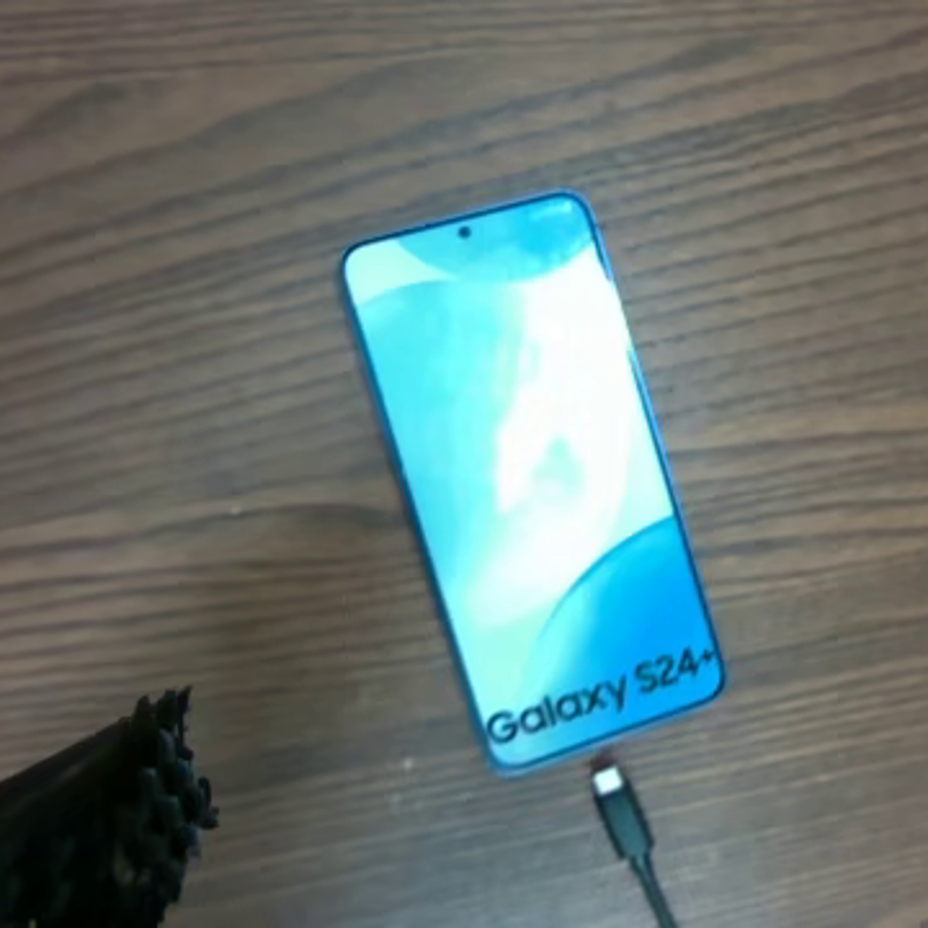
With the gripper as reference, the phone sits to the left.
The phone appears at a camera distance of 243 millimeters.
